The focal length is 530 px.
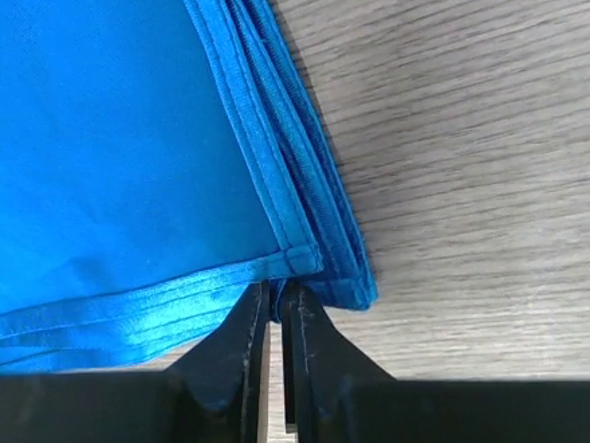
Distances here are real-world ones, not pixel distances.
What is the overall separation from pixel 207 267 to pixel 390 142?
0.221ft

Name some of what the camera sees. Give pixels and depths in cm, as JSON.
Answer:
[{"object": "napkin", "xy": [35, 118], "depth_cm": 14.7}]

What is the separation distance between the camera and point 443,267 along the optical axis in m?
0.136

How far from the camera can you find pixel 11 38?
0.135 m

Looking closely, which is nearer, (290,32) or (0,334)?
(290,32)

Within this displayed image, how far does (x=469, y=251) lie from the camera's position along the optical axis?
13.1 centimetres

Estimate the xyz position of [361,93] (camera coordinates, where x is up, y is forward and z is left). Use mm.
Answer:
(28, 118, -15)

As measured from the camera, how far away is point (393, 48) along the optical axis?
0.365 feet

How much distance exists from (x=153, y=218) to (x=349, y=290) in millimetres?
60

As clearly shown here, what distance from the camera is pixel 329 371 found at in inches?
3.36

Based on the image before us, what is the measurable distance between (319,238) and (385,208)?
1.9cm

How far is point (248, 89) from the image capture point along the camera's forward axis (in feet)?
0.398

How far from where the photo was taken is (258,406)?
10.1 centimetres

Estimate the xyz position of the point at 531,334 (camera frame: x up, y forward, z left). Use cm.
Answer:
(-3.0, 13.9, -6.3)

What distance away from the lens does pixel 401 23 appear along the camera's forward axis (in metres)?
0.108

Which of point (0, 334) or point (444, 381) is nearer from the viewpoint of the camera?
point (444, 381)

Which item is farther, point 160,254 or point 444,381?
point 160,254
